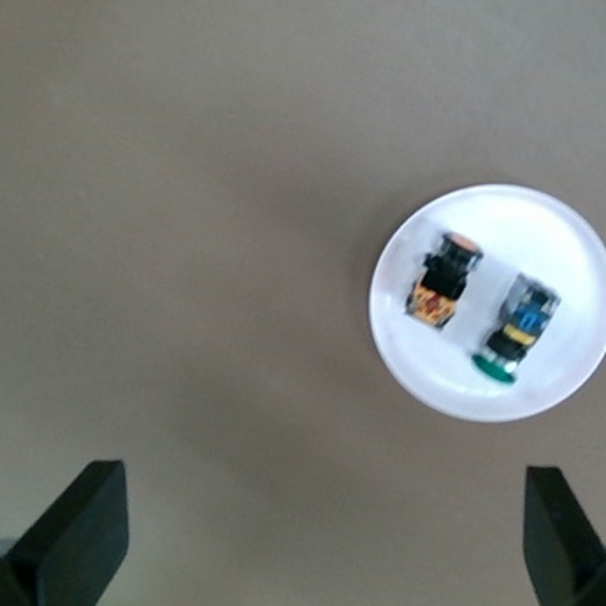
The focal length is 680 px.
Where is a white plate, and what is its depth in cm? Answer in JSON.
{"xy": [534, 236], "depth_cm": 51.4}
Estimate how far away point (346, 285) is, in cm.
54.0
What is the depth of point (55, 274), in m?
0.558
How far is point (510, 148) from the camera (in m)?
0.509
